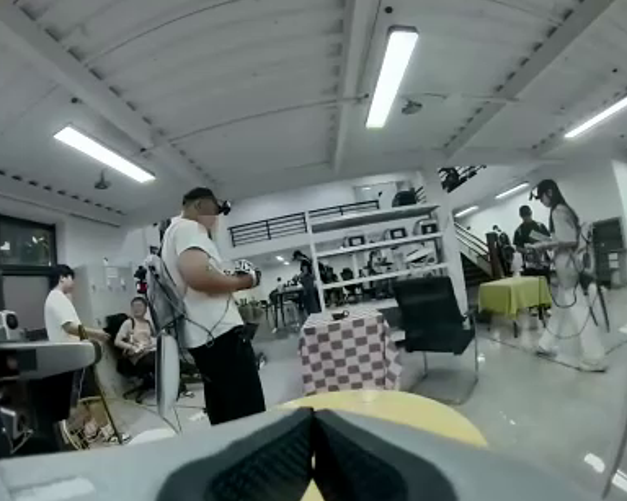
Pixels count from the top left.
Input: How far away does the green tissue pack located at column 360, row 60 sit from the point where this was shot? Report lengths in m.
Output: not in frame
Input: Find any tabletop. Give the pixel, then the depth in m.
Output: column 418, row 410, 0.54 metres
